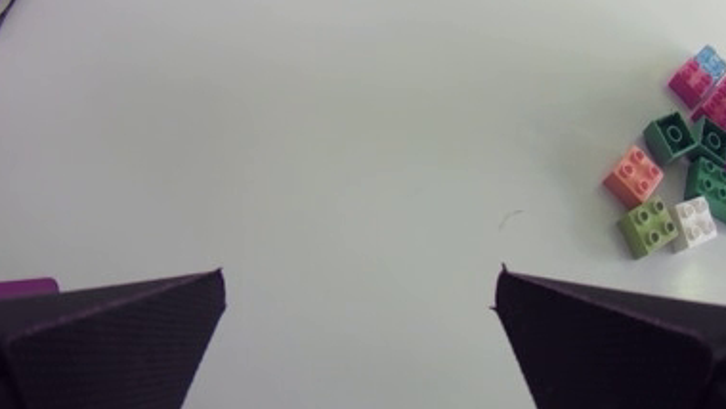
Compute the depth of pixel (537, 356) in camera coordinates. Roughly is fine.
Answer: 9 cm.
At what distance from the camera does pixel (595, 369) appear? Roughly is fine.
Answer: 7 cm.
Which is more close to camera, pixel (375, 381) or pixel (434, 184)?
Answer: Pixel (375, 381).
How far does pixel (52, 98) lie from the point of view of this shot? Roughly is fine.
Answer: 35 cm.
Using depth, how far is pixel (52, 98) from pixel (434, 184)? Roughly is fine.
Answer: 38 cm.
